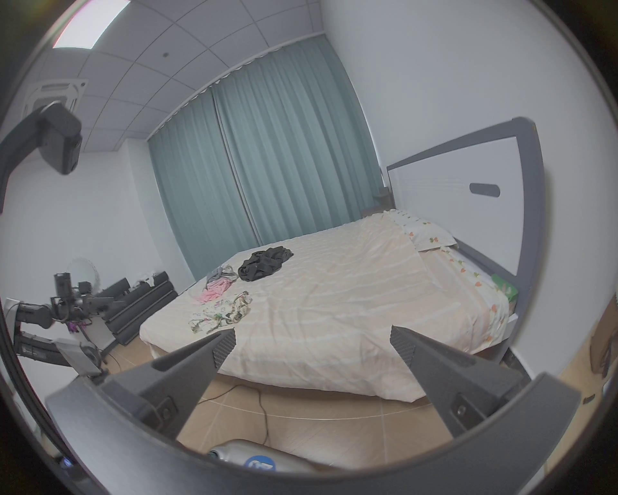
In this image, the depth of pixel x=163, y=242 is roughly seven feet.
Of pixel x=321, y=129 and pixel x=329, y=329, the one sitting further away is pixel x=321, y=129.
Comparing pixel x=270, y=140 and pixel x=212, y=277, the smaller distance from the camera belongs to pixel x=212, y=277.
Pixel x=217, y=121 sits six feet from the camera.
The estimated depth of pixel x=217, y=128 from the camera is six feet.
